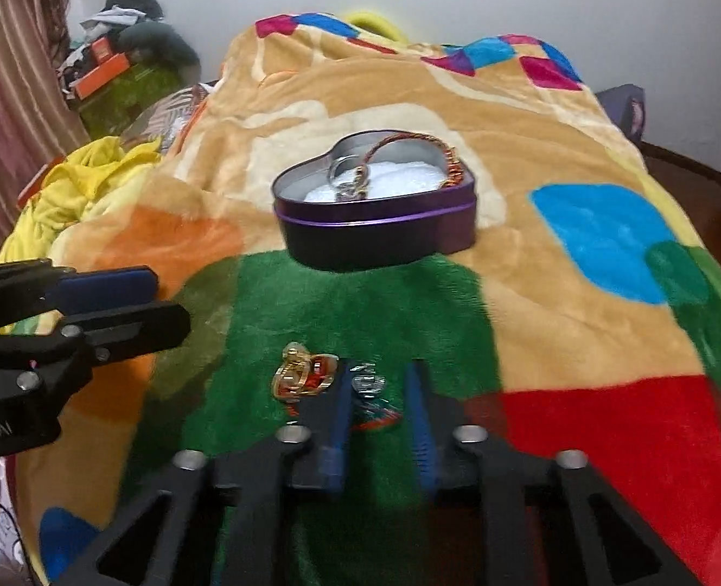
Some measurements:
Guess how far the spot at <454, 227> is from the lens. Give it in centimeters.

14.7 centimeters

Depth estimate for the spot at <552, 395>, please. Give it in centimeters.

10.1 centimeters

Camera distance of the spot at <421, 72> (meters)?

0.286 meters

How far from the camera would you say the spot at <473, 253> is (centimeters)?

15.4 centimeters

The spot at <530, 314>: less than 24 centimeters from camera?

yep

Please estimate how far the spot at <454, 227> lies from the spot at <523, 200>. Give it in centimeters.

6.6 centimeters

